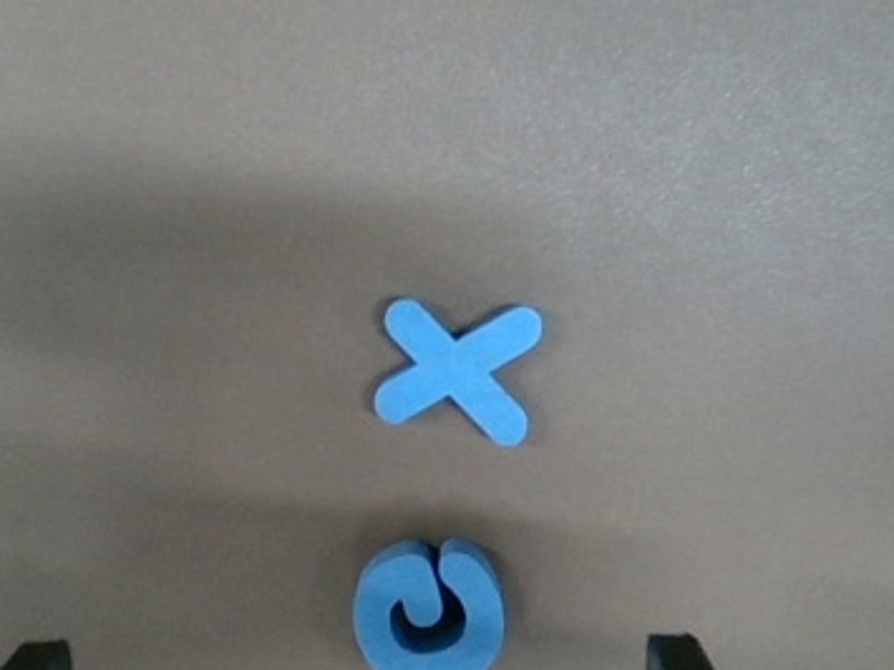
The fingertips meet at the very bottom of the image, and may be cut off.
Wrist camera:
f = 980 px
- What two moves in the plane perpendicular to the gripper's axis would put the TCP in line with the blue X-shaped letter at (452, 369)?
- right 1.6 cm; up 4.2 cm
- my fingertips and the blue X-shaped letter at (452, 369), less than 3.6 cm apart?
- no
